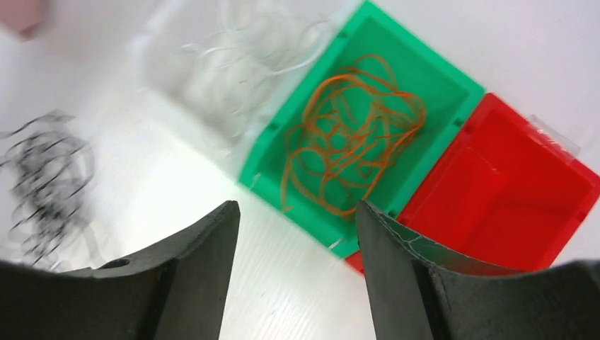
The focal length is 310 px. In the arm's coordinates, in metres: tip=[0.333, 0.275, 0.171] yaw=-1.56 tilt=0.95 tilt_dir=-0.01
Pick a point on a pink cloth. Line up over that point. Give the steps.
Pink cloth: pixel (15, 15)
Spot straight below the gripper: (293, 198)
Error right in the picture: about -0.245 m
Error up in the picture: about 0.162 m
Picture right, in the arm's axes = (cos(yaw), sin(yaw)) = (cos(-1.56), sin(-1.56)) = (0.011, -1.000)
Picture up, in the arm's axes = (-sin(yaw), cos(yaw)) = (1.000, 0.011)
Move = error right * picture right + error up * picture up = -0.245 * (0.011, -1.000) + 0.162 * (1.000, 0.011) = (0.159, 0.247) m
New position = tip + move = (0.333, 0.275) + (0.159, 0.247) = (0.492, 0.522) m
Length of the move = sqrt(0.159^2 + 0.247^2) = 0.294 m
Lined up before the move (within 0.02 m)? 0.294 >= 0.02, so no
